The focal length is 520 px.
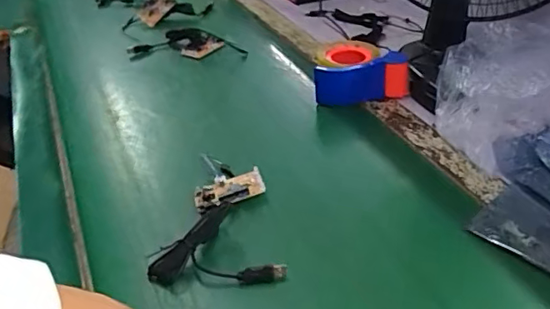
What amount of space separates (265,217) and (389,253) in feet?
0.489

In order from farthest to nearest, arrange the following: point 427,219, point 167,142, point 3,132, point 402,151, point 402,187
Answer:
point 3,132 → point 167,142 → point 402,151 → point 402,187 → point 427,219

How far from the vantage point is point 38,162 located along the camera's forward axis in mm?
718

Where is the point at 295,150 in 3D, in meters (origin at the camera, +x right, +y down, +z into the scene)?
(0.029, -0.006, 0.716)

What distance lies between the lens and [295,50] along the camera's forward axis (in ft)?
3.301

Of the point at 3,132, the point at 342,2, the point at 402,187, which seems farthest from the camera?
the point at 3,132

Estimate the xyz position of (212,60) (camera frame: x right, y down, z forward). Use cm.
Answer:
(-11.6, -17.8, 100.1)

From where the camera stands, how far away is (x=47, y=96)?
89.5cm

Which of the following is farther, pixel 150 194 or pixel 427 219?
pixel 150 194

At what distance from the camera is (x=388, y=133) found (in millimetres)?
728

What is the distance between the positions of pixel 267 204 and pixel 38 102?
1.505 ft

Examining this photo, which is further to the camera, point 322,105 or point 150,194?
point 322,105

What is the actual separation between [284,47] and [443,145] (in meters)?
0.446

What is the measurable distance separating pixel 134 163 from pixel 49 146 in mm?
117

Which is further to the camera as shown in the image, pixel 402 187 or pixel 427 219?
pixel 402 187

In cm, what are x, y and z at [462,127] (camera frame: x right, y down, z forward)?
(25.2, -3.6, 67.5)

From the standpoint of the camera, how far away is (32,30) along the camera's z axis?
47.26 inches

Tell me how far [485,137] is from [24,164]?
0.601 m

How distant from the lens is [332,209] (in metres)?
0.605

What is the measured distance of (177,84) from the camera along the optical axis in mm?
920

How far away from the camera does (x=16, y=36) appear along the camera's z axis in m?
1.144

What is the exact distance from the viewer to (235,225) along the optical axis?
1.945 ft

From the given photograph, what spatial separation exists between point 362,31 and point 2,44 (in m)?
0.771
